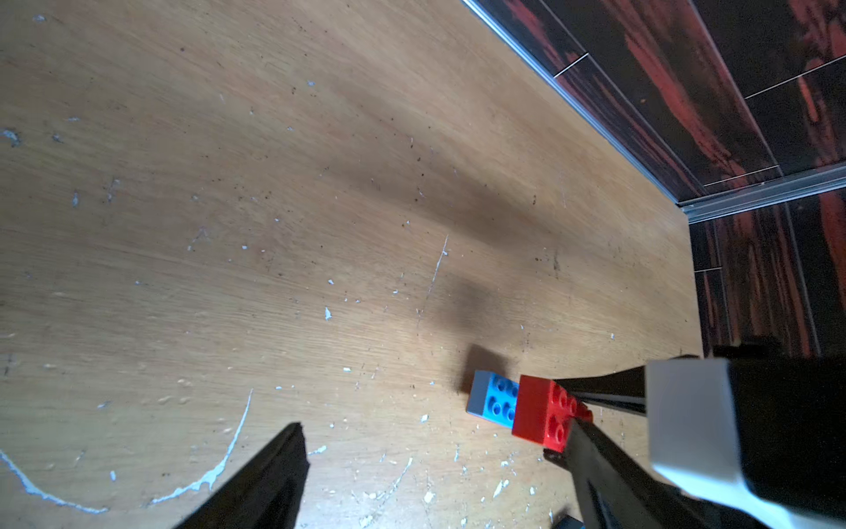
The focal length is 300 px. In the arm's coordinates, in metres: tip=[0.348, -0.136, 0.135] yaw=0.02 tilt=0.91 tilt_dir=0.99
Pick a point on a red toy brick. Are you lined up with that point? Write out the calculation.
Red toy brick: pixel (544, 412)
Where the gripper would land if lowered straight down: (319, 389)
Offset right in the picture ≈ 0.091 m
Offset up in the picture ≈ -0.007 m
Picture right, in the arm's axes = (cos(yaw), sin(yaw)) = (cos(0.02), sin(0.02)) = (1.000, 0.020)
Picture up, in the arm's axes = (-sin(yaw), cos(yaw)) = (-0.020, 1.000)
Move = offset right × picture right + offset up × picture up = 0.091 × (1.000, 0.020) + (-0.007) × (-0.020, 1.000) = (0.091, -0.005) m
Goal = tip + move = (0.348, -0.136) + (0.091, -0.005) = (0.439, -0.141) m
Length of the move = √(0.091² + (-0.005)²) = 0.091 m
Lined up (within 0.02 m)? 0.091 ≥ 0.02, so no
